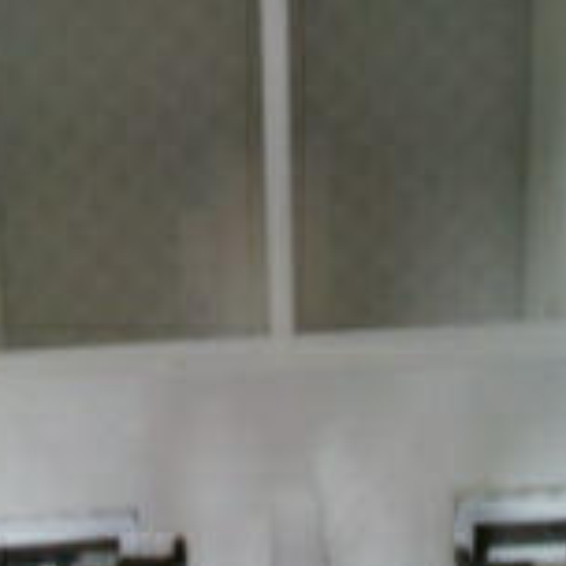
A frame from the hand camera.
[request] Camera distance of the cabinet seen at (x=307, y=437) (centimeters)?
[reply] 9 cm
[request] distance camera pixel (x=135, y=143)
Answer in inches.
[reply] 5 in
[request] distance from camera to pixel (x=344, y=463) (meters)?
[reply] 0.09 m
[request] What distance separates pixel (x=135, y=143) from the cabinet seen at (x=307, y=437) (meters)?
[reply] 0.07 m
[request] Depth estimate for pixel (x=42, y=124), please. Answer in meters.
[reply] 0.13 m
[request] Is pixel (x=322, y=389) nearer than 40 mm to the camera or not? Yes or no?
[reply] No
